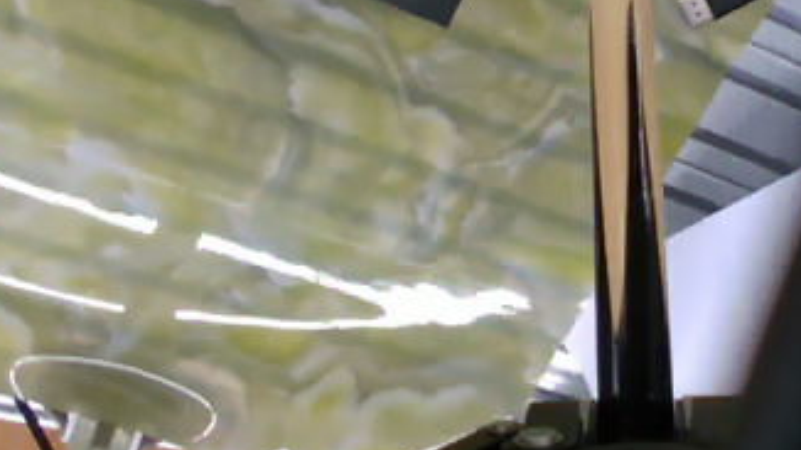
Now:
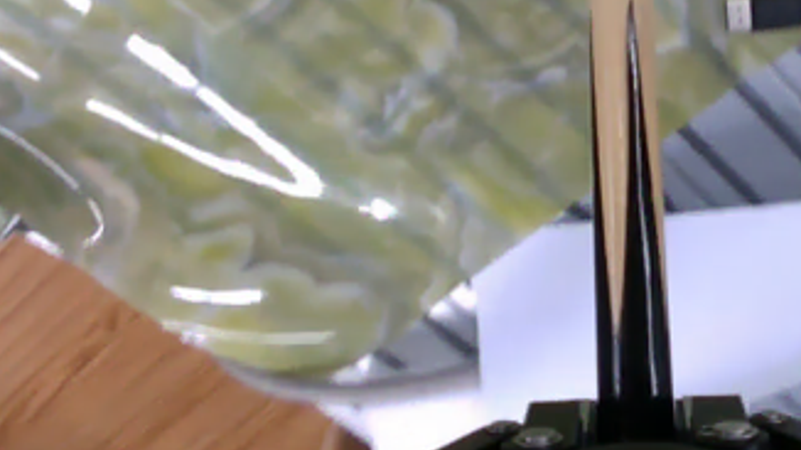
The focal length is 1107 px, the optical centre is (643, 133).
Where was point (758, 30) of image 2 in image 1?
[721, 16]
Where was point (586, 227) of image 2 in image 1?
hidden
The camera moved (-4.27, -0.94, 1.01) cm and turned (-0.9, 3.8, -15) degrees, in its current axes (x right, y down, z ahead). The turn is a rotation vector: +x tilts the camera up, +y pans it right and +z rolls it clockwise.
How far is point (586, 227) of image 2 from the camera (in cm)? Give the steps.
Match in image 1: hidden, so can't triangulate
Estimated depth ~ 63.9 cm
